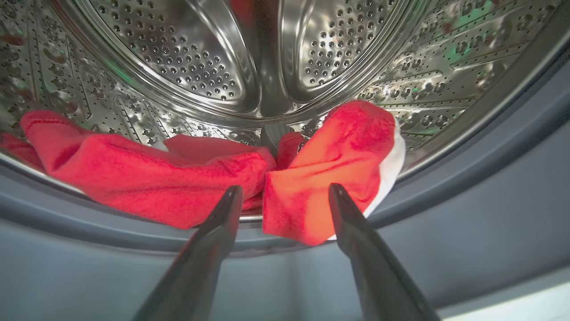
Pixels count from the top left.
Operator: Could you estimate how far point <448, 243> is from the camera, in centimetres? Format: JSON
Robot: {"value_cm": 12.4}
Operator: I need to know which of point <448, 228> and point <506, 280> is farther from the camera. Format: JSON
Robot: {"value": "point <448, 228>"}
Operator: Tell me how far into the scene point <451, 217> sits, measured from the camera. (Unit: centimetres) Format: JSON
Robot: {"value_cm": 12.6}
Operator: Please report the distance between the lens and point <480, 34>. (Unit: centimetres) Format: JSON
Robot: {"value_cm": 22.3}
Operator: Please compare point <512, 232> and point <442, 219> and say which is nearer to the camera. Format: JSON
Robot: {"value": "point <512, 232>"}
